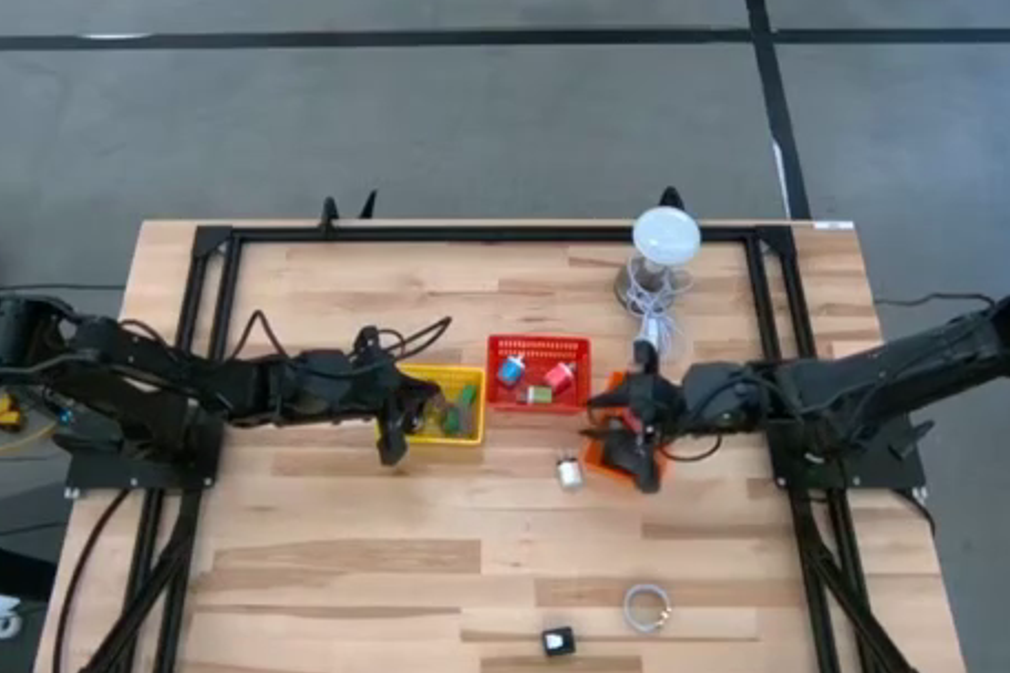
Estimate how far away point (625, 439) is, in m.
0.829
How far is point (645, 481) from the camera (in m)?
0.797
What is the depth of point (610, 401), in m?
0.888
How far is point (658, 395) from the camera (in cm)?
79.1
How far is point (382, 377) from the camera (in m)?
0.836
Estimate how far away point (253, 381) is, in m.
0.829
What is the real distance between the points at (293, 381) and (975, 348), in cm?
70.6
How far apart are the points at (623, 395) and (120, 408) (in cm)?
60.2
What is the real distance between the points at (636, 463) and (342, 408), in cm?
35.8
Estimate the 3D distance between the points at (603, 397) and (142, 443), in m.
0.591
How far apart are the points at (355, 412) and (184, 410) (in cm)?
23.6
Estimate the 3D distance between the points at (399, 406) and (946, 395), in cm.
64.3
